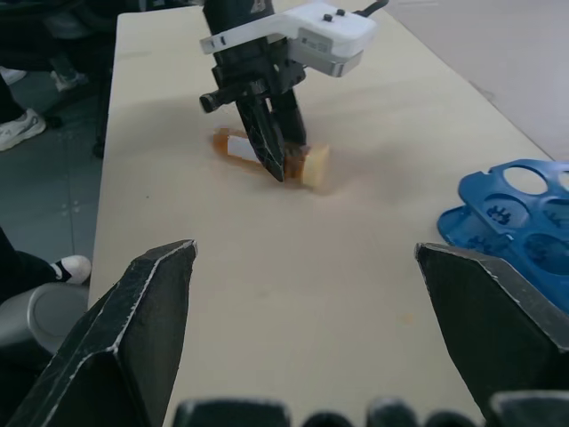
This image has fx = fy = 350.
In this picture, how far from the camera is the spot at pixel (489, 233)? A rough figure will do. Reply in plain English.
The spot at pixel (489, 233) is at a depth of 22cm.
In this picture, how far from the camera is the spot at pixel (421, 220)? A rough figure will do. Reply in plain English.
The spot at pixel (421, 220) is at a depth of 26cm.
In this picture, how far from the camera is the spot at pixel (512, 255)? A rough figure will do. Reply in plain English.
The spot at pixel (512, 255) is at a depth of 19cm.
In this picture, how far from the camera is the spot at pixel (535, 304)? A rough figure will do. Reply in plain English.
The spot at pixel (535, 304) is at a depth of 6cm.
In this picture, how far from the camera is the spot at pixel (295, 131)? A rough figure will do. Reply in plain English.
The spot at pixel (295, 131) is at a depth of 29cm.
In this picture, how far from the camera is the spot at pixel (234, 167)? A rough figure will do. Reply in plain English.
The spot at pixel (234, 167) is at a depth of 30cm.
